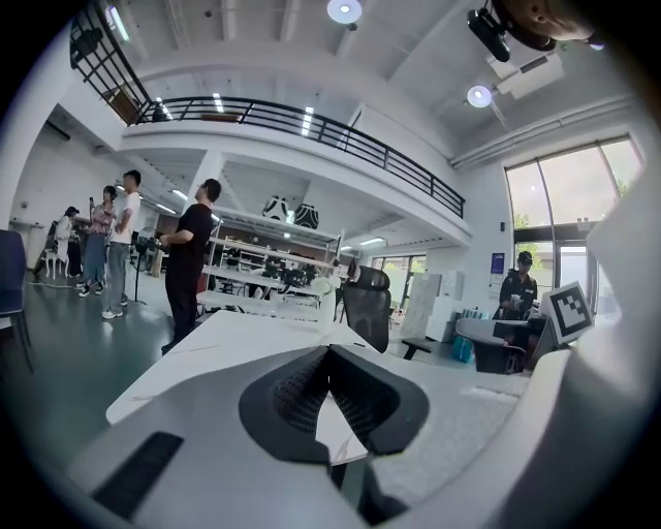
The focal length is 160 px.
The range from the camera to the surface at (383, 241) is 422.2 centimetres.
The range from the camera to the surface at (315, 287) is 68.7 centimetres.
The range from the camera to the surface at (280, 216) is 205.3 centimetres.
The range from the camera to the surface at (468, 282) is 279.6 centimetres.
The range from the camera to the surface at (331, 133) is 228.5 centimetres.
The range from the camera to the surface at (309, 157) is 192.3 centimetres.
